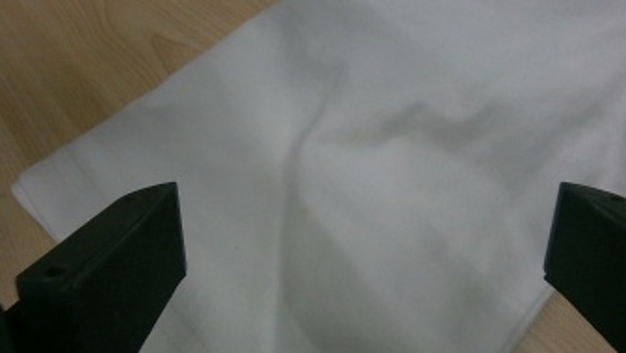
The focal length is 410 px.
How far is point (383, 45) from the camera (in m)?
0.169
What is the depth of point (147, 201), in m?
0.071
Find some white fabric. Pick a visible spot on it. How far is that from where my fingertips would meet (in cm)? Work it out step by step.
Where the fingertips would meet: pixel (361, 194), depth ~ 11.2 cm
White fabric: pixel (454, 78), depth ~ 15.7 cm
Forward = object depth - fingertip depth = 15.7 - 11.2 = 4.5 cm
Right of the fingertips ~ 4.0 cm
Down from the fingertips ~ -4.2 cm
Distance = sqrt(forward**2 + right**2 + down**2) = sqrt(4.5**2 + 4.0**2 + (-4.2)**2) = 7.3 cm
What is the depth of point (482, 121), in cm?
15.0
